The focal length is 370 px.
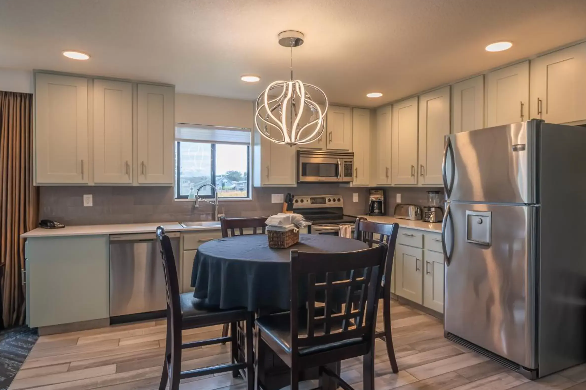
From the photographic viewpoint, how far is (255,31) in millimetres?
2482

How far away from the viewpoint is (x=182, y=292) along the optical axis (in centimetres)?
375

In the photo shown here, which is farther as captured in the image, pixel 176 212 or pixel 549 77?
pixel 176 212

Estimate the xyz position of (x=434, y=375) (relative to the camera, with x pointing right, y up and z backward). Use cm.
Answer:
(95, -120, -246)

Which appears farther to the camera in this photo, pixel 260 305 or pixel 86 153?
pixel 86 153

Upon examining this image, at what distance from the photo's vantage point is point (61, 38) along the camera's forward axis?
2637mm

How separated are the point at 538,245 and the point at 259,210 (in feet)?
9.56

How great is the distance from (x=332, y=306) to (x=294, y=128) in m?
1.19

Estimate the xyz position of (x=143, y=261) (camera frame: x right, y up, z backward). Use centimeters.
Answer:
(-136, -61, -346)

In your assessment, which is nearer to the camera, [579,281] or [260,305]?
[260,305]

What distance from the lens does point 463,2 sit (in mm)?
2069

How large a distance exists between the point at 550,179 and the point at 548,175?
3cm

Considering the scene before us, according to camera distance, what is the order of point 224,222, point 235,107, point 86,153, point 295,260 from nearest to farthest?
1. point 295,260
2. point 224,222
3. point 86,153
4. point 235,107

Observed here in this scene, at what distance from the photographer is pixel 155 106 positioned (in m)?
3.78

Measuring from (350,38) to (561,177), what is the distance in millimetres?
1689

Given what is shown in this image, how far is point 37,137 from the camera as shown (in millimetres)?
3371

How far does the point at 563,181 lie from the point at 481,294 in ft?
3.14

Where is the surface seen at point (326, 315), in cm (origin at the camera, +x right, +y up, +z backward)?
(14, -52, -160)

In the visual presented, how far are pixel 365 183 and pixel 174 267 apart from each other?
3295 mm

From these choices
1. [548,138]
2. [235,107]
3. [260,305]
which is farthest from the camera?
[235,107]

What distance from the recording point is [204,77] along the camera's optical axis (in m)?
3.55

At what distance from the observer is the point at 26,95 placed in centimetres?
353

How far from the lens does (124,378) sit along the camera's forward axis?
2.45 metres
